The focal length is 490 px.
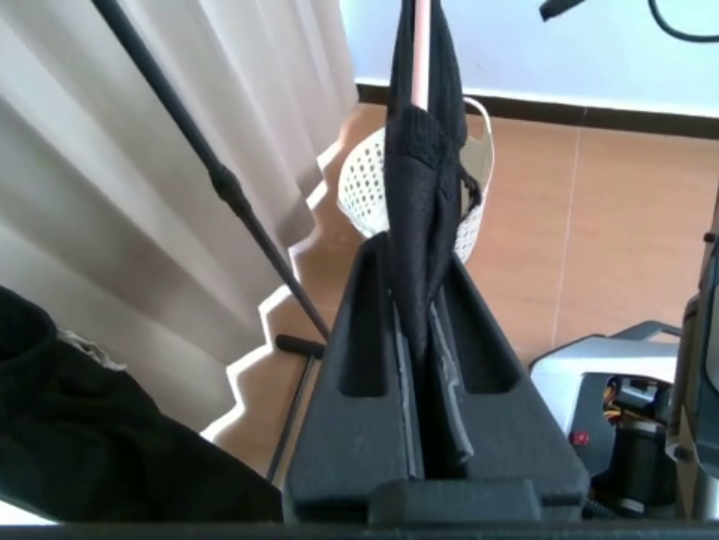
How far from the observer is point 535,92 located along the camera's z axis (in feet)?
5.17

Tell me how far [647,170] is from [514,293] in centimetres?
59.2

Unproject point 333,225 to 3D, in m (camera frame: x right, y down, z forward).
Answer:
(-0.086, -0.145, 1.607)

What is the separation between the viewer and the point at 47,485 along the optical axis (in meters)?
0.29

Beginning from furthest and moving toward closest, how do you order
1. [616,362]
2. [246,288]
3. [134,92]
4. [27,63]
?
1. [246,288]
2. [616,362]
3. [134,92]
4. [27,63]

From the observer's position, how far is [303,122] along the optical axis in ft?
4.37

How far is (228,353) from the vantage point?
1.28 meters

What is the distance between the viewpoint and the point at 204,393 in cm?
121.3

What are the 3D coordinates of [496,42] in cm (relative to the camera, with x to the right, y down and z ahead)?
(42.2, -70.1, 148.9)

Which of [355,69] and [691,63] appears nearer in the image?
[691,63]

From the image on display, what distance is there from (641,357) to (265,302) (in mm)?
993

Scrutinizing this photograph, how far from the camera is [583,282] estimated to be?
4.460 feet

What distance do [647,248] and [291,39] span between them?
1.12 metres

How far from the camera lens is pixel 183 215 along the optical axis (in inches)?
38.21

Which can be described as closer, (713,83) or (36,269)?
(36,269)

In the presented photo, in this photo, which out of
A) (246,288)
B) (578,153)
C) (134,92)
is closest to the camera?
(134,92)

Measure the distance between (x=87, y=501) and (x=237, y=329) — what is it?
38.11 inches

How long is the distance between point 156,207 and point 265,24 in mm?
470

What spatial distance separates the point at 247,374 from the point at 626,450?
98.2 centimetres

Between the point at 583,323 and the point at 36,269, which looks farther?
the point at 583,323

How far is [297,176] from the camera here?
1.34 m

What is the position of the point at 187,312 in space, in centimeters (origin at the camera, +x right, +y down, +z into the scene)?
(-37.4, 9.3, 106.7)

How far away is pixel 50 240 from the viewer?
73.1cm
